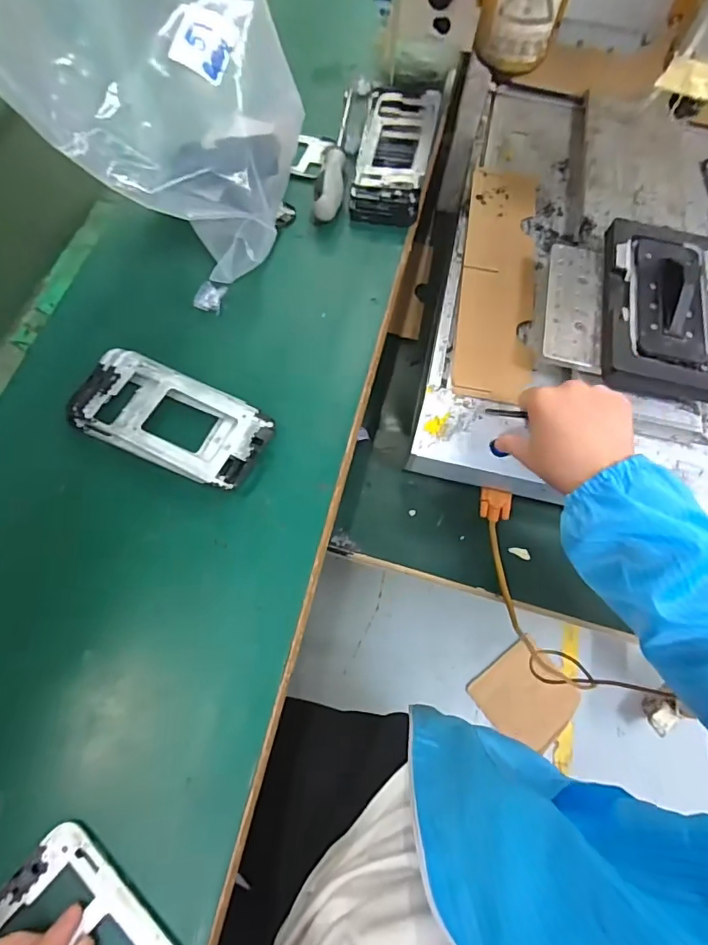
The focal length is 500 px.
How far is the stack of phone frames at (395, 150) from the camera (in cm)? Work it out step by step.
Endpoints: (408, 92), (377, 224)
True size ≈ 15.3 cm
Size in the image = √((408 − 377)² + (224 − 92)²) = 136 px
Distance from the camera = focal length × true size ÷ size in the image = 500 × 15.3 ÷ 136 = 56.2 cm
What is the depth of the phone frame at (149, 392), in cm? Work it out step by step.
Endpoints: (84, 381), (256, 458)
True size ≈ 16.2 cm
Size in the image = √((256 − 84)² + (458 − 381)²) = 188 px
Distance from the camera = focal length × true size ÷ size in the image = 500 × 16.2 ÷ 188 = 43.1 cm
